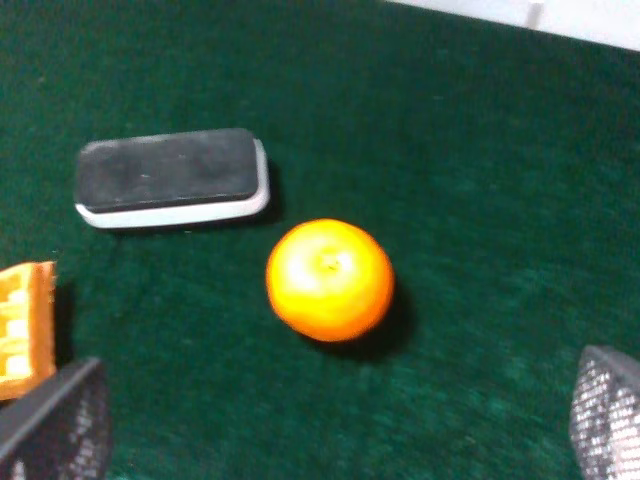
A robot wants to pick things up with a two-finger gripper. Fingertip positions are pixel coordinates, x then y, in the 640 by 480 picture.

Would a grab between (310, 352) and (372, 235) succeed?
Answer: Yes

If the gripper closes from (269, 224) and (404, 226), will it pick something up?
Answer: No

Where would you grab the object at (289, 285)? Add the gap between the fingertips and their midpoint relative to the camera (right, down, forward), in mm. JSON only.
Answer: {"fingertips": [[260, 288], [402, 284]], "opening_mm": 90, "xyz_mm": [6, 29, 385]}

